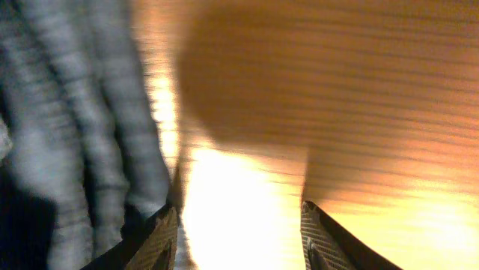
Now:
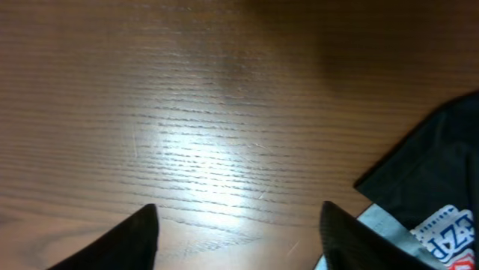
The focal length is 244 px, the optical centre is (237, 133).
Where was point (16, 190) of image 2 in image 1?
out of view
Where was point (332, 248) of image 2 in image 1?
on the gripper
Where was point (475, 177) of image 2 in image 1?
out of view
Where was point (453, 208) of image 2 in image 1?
out of view
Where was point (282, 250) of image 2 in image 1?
out of view
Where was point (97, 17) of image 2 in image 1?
out of view
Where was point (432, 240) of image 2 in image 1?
out of view
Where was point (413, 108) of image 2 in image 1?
out of view
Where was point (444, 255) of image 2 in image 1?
out of view
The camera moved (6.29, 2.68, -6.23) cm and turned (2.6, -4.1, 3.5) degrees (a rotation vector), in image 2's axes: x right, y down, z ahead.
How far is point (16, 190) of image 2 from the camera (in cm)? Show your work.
Match in image 1: out of view, so can't triangulate
Estimated depth ≈ 17.9 cm
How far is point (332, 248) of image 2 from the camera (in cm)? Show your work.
Match in image 1: it moves with the camera, so can't triangulate
Estimated depth ≈ 8.1 cm
